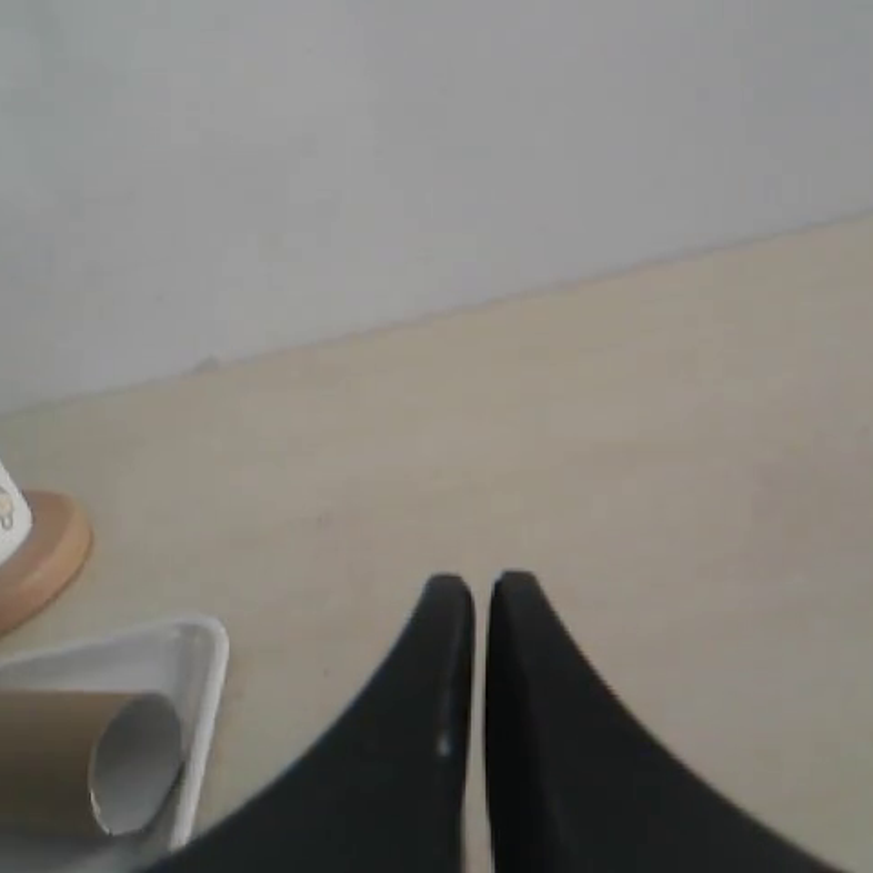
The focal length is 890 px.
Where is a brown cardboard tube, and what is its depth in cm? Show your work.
Position in the image: (51, 762)
Opposite edges: (43, 829), (46, 691)
Apparent span = √((46 - 43)² + (829 - 691)²) = 138 px
True span ≈ 4.9 cm
Depth = focal length · true span / apparent span = 890 · 4.9 / 138 = 31.6 cm
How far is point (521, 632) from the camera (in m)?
0.098
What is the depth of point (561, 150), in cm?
62.5
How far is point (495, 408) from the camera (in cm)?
54.5
